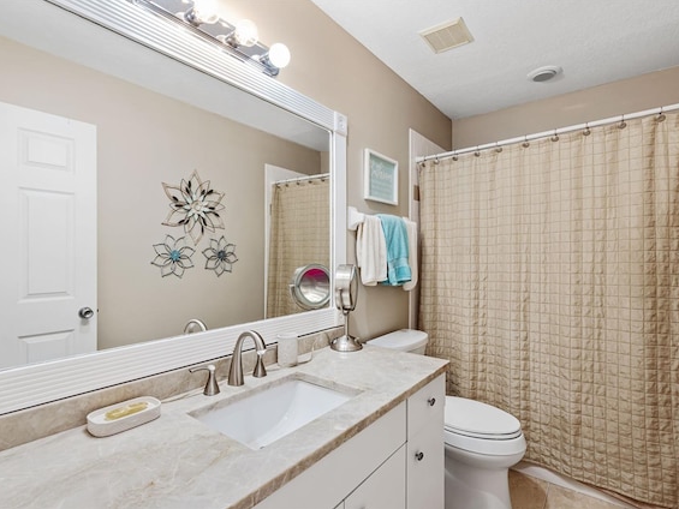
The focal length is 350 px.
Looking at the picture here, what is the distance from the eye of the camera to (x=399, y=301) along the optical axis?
2.19 metres

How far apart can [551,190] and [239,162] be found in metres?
1.68

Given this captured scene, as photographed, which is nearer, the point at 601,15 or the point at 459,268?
the point at 601,15

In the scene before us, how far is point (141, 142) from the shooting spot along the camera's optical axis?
0.96m

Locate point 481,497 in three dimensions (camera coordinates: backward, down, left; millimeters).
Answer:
(-1579, 1096, -638)

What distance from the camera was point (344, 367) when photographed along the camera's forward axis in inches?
49.9

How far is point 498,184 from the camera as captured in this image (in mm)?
2105

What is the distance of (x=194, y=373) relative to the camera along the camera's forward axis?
3.46ft

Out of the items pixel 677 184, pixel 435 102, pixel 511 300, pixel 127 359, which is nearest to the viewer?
pixel 127 359

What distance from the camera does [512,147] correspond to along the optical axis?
6.74 feet

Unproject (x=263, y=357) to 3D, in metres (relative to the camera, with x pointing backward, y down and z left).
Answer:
(-1.22, 0.36, 0.27)

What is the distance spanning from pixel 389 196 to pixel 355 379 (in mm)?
1216

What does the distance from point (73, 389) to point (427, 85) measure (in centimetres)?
237

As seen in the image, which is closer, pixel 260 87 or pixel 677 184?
pixel 260 87

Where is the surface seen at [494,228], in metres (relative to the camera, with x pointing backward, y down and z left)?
(-2.11, -0.16, -0.93)

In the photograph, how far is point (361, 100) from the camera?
5.99 ft

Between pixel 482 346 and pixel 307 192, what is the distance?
144cm

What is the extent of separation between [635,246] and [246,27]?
1.96 m

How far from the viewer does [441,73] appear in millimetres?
2130

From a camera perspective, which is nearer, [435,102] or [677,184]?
[677,184]

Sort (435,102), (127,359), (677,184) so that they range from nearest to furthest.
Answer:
(127,359), (677,184), (435,102)

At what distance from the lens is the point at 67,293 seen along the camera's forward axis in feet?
2.73

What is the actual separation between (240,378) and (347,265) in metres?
0.67
